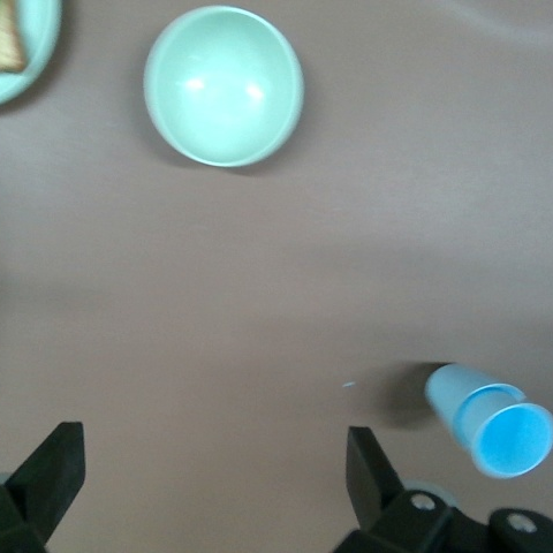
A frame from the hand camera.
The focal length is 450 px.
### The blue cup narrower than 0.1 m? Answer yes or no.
yes

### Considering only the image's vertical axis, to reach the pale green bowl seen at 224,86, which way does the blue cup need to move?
up

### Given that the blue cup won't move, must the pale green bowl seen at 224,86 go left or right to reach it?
right

